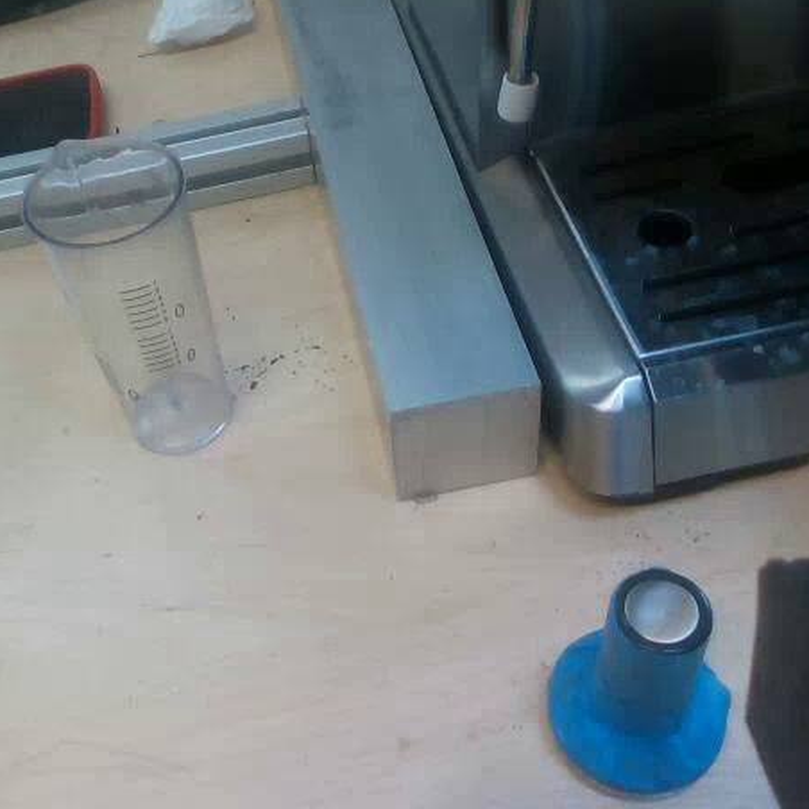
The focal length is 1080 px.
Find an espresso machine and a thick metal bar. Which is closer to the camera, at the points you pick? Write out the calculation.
Espresso machine: at (711, 290), depth ≈ 35.7 cm
Thick metal bar: at (416, 255), depth ≈ 39.5 cm
Depths: 35.7 < 39.5
Closer: espresso machine
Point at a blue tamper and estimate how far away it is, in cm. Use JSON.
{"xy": [643, 693], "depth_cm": 28.7}
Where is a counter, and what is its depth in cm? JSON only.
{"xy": [67, 559], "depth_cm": 39.2}
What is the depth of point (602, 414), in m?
0.342
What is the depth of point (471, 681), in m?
0.342
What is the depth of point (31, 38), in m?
0.616
